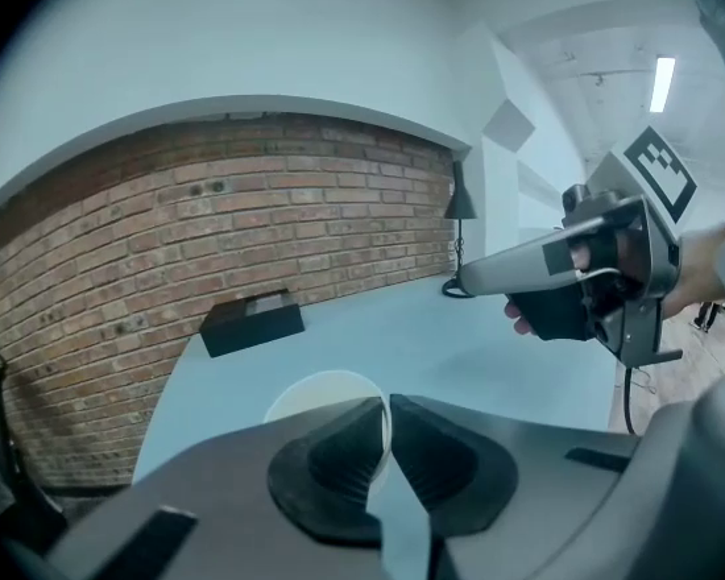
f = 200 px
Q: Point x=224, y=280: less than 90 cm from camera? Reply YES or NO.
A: YES.
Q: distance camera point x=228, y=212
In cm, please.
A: 55.6 cm.
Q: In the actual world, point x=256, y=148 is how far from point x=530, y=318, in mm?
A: 801 mm.
